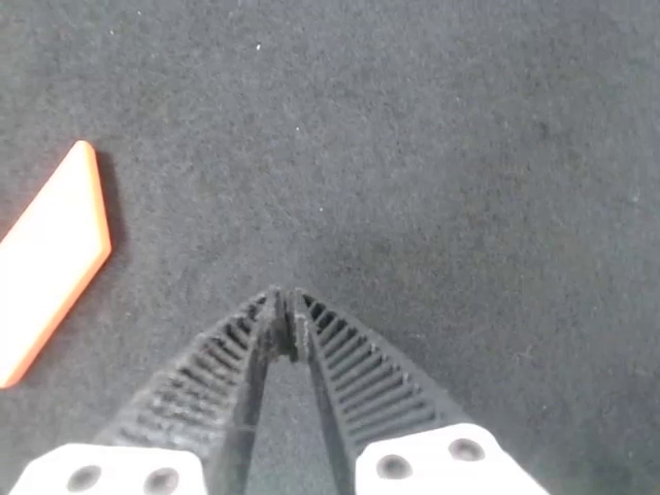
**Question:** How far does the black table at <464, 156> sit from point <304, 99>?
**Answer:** about 5.5 cm

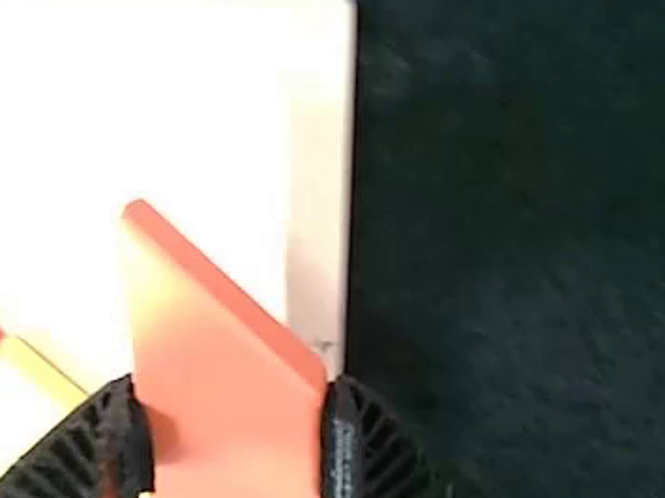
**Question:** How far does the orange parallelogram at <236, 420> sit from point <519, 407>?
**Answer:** about 6.6 cm

